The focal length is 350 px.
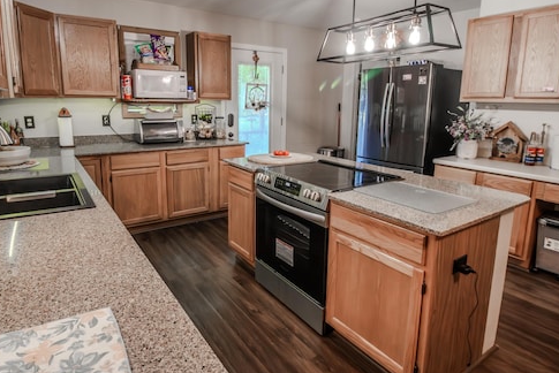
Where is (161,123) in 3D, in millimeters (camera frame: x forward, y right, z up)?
(3803, -1304, 698)

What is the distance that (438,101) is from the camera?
3.77 m

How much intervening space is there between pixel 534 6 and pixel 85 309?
4133mm

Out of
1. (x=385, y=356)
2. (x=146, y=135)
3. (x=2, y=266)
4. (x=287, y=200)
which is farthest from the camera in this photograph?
(x=146, y=135)

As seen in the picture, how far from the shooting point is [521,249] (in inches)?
121

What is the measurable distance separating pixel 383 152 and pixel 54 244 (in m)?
3.63

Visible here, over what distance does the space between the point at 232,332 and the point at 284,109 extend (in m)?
3.43

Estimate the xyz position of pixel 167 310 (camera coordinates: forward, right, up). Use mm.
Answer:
(809, -257, -282)

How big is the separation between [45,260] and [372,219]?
132 centimetres

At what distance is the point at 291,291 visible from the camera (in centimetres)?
235

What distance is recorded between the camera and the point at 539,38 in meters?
3.04

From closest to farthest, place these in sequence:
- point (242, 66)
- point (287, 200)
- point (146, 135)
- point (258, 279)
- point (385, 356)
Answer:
point (385, 356) → point (287, 200) → point (258, 279) → point (146, 135) → point (242, 66)

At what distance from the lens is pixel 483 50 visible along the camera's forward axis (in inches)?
132

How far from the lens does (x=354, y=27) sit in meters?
2.25

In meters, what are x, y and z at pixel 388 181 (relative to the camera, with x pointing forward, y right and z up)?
(2.19, 0.66, 0.04)

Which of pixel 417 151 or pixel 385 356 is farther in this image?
pixel 417 151

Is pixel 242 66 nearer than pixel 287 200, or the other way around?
pixel 287 200

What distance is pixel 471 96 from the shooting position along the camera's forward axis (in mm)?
3490

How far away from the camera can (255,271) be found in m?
2.74

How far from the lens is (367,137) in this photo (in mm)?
4322

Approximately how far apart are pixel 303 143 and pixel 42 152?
336 centimetres

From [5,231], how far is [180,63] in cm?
318
